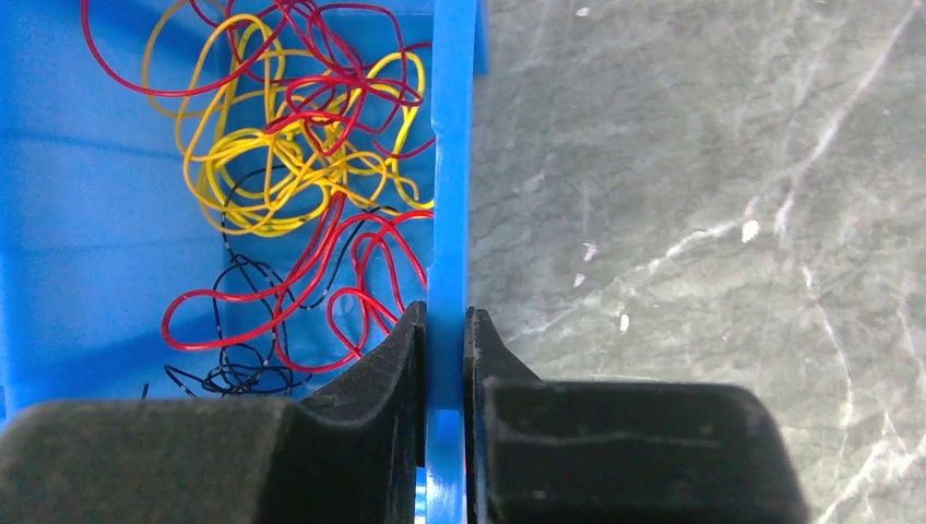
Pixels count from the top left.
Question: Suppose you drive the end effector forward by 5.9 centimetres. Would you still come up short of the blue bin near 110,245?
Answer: no

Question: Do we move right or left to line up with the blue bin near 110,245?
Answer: left

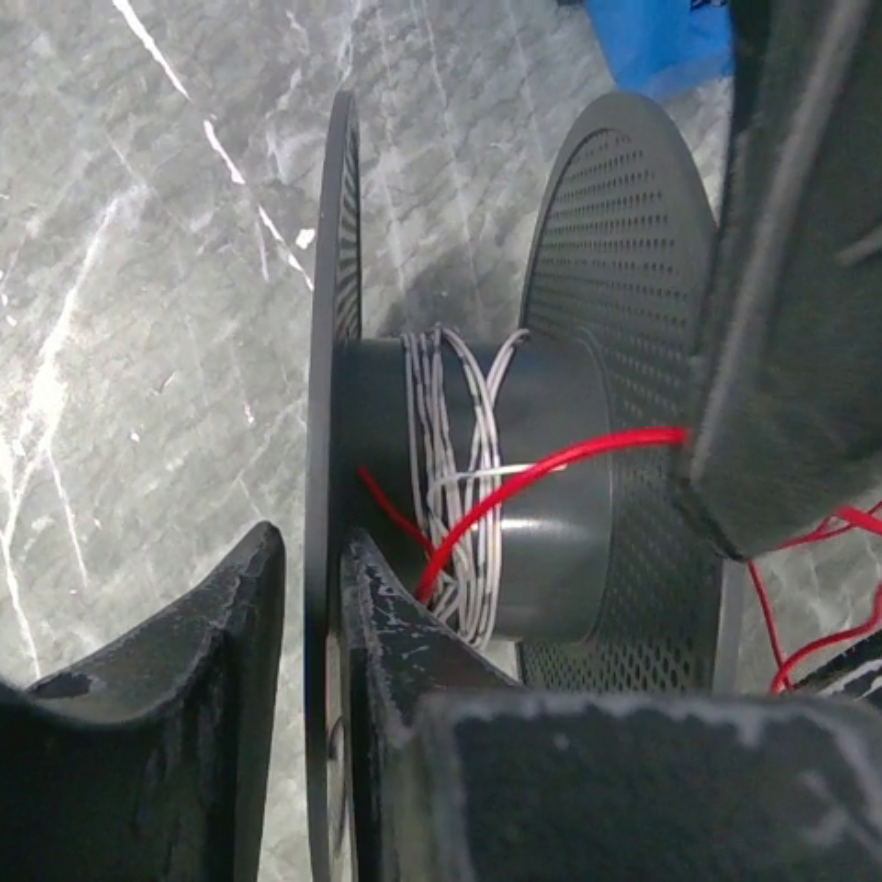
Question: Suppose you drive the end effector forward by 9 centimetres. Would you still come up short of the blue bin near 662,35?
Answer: yes

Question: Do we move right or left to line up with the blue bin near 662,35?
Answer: right

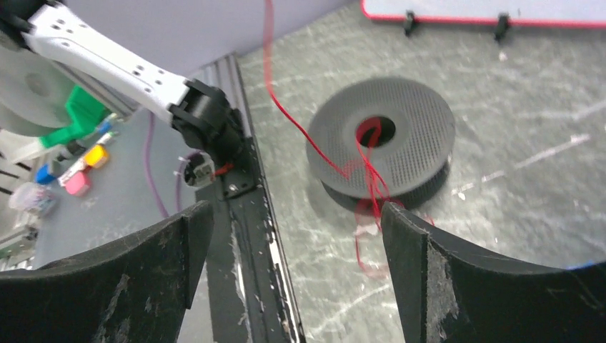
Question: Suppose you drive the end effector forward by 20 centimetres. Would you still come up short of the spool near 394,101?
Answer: yes

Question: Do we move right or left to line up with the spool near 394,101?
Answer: right

